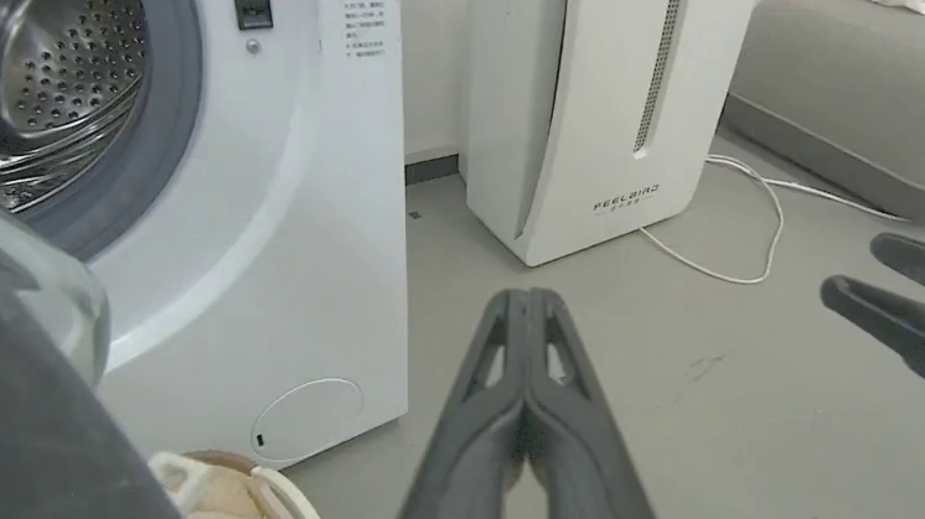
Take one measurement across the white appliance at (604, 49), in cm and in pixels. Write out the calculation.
True size ≈ 40.2 cm
Endpoints: (471, 42), (736, 57)
Apparent size = √((736 − 471)² + (57 − 42)²) = 265 px
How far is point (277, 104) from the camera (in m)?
0.439
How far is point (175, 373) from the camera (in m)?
0.491
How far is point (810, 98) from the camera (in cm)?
130.7
